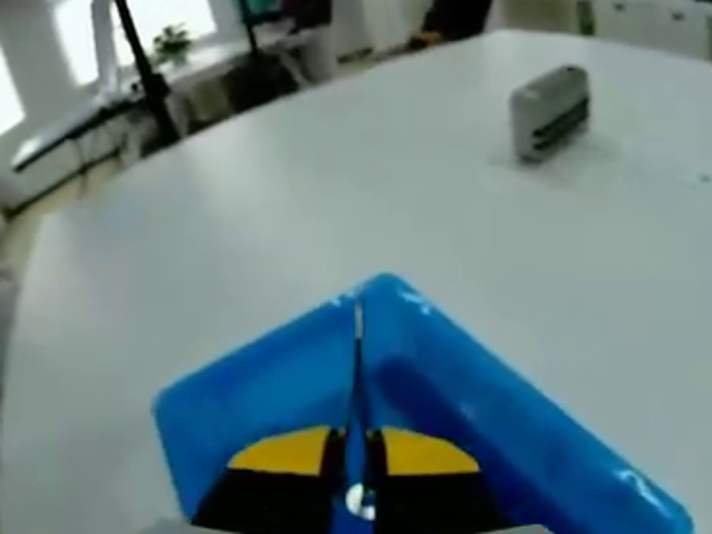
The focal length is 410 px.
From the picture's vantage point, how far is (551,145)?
0.337 m

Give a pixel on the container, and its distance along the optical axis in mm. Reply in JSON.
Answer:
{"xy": [531, 449], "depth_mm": 129}

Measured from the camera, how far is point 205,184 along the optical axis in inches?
18.63

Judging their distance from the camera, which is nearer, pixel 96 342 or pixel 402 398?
pixel 402 398

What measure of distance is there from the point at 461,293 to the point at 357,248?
0.297 feet

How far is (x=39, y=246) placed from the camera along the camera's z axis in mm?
460

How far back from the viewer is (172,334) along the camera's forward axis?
0.268 m

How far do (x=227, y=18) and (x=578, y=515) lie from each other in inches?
172.94

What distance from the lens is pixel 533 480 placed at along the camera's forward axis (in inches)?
5.30

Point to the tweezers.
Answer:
(359,361)

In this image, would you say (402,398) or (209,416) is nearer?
(209,416)

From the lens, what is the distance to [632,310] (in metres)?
0.197

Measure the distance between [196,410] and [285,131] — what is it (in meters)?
0.476

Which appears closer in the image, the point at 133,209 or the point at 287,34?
the point at 133,209

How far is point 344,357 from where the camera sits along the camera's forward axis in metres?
0.194

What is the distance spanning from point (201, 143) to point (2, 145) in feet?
13.063

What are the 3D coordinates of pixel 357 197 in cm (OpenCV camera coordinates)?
(0.2, -6.1, 36.3)

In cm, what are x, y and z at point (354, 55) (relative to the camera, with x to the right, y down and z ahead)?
(-1.7, -230.4, 409.6)

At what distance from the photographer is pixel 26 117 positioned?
2.837 metres
